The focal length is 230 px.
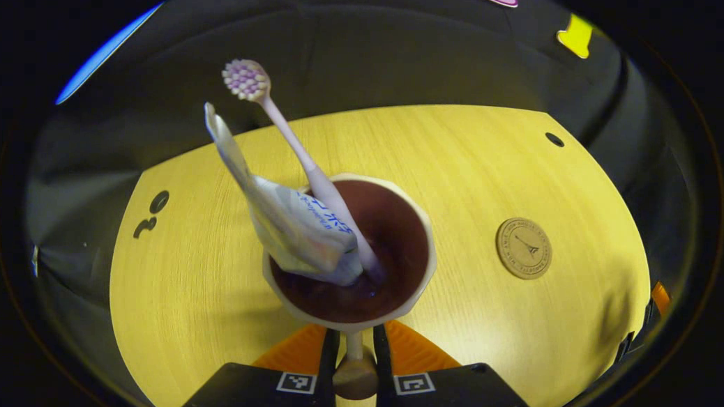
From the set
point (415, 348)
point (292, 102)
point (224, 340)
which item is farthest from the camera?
point (292, 102)

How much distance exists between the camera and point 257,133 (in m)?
0.36

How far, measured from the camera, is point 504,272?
8.09 inches

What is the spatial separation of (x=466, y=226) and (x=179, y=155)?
524 mm

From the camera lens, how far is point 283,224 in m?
0.07

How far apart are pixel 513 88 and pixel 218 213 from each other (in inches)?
23.68

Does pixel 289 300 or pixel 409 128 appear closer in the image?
pixel 289 300

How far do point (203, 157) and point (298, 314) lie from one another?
1.320 feet

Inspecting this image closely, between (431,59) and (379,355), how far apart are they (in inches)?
15.58

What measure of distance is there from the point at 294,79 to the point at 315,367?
0.35 metres

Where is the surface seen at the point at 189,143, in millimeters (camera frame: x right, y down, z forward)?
(-322, -138, 314)

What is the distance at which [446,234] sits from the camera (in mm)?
237

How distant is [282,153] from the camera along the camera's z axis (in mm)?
324

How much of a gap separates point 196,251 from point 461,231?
33.5 centimetres

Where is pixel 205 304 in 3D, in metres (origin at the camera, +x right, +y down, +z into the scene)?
(-0.184, 0.129, 0.188)

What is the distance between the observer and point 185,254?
0.736 feet

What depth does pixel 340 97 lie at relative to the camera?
0.33m

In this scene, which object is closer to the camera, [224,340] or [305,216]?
[305,216]

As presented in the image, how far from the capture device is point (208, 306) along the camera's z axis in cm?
18.7

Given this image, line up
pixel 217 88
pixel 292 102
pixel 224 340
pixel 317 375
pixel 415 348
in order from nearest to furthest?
pixel 317 375 < pixel 415 348 < pixel 224 340 < pixel 217 88 < pixel 292 102

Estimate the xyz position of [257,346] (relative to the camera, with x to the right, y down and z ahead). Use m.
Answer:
(-0.107, 0.164, 0.164)

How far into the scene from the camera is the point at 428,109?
38.5cm
